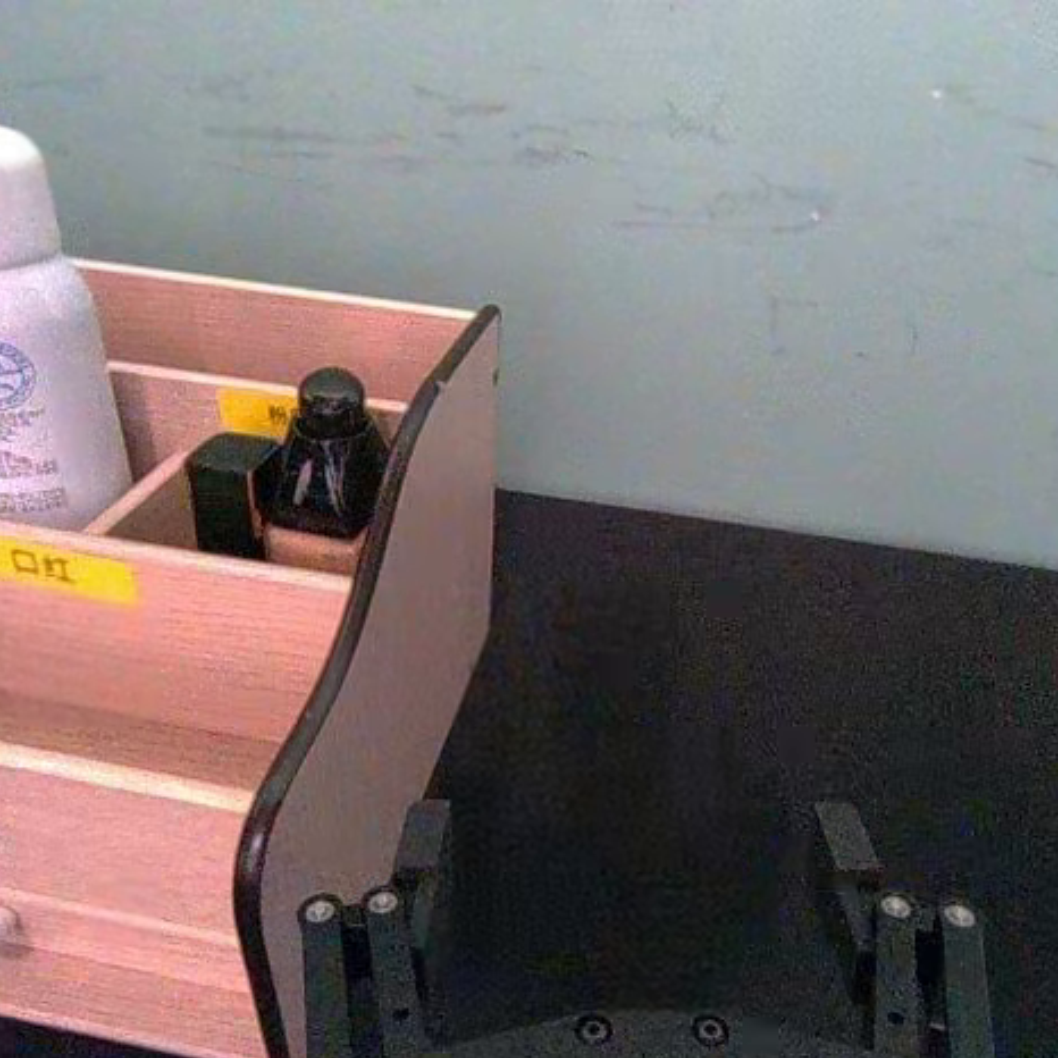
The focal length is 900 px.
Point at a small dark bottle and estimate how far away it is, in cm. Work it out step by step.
Pixel: (332, 455)
Opposite edges: (312, 532), (355, 377)
Apparent size = sqrt((355 - 312)^2 + (532 - 377)^2) = 161 px
Actual size ≈ 4.2 cm
Depth = focal length * actual size / apparent size = 900 * 4.2 / 161 = 23.5 cm
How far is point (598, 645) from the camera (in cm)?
37.1
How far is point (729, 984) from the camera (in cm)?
25.3
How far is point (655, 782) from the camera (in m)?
0.314
